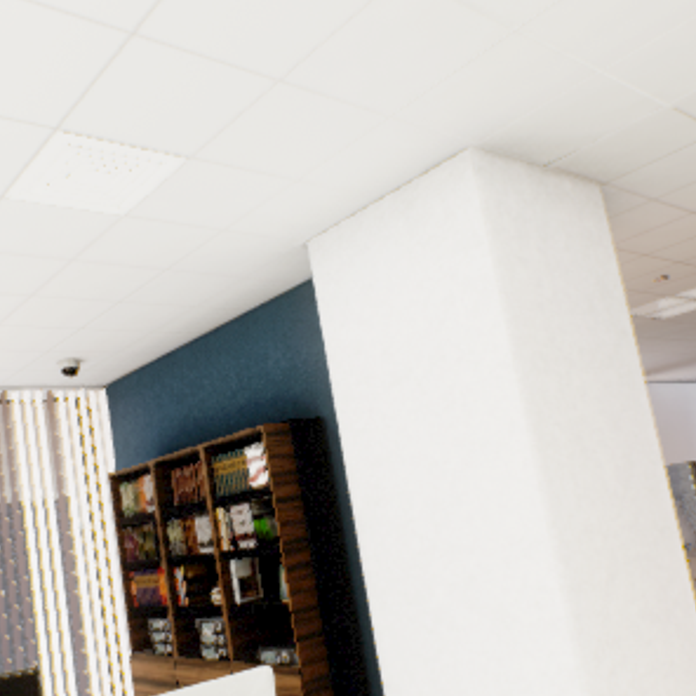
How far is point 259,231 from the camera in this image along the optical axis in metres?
3.49

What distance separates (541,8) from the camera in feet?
7.60

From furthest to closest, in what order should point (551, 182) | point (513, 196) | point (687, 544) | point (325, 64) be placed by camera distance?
1. point (687, 544)
2. point (551, 182)
3. point (513, 196)
4. point (325, 64)

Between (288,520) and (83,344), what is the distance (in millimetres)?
1892

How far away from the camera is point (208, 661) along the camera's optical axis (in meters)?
4.18

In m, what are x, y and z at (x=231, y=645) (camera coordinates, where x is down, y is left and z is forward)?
(1.69, 0.67, 4.06)

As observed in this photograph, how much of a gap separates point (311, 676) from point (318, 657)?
0.34 feet

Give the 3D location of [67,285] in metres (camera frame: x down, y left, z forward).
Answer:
(-0.30, 1.42, 3.66)

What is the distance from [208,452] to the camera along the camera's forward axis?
4311 mm

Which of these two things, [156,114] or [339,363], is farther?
[339,363]

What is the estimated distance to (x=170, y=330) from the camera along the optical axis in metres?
4.79

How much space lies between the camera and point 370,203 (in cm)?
344

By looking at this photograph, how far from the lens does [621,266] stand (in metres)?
5.38

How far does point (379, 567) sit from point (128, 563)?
2363mm

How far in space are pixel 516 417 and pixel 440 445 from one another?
37 cm

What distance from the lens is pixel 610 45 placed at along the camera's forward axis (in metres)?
2.60

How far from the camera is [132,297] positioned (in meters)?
4.02

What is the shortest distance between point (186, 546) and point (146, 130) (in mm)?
2821

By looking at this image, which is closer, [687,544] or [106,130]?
[106,130]

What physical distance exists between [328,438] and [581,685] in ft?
6.22

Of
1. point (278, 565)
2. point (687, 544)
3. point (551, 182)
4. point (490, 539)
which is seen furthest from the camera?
point (687, 544)

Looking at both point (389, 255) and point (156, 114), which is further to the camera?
point (389, 255)

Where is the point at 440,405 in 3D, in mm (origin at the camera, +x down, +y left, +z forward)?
(252, -360, 3147)
